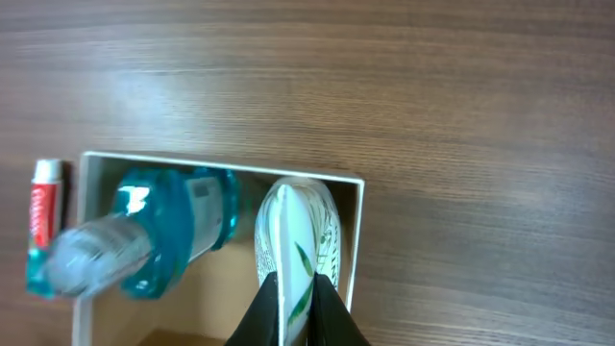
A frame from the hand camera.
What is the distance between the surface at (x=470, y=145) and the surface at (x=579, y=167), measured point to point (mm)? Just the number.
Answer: 97
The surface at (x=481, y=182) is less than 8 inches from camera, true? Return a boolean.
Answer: False
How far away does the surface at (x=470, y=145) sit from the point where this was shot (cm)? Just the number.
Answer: 28.1
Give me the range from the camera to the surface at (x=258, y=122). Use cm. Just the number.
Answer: 29.8
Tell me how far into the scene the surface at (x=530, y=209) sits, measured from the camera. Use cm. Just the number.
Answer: 28.0
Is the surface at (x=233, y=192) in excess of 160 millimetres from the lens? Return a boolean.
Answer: True
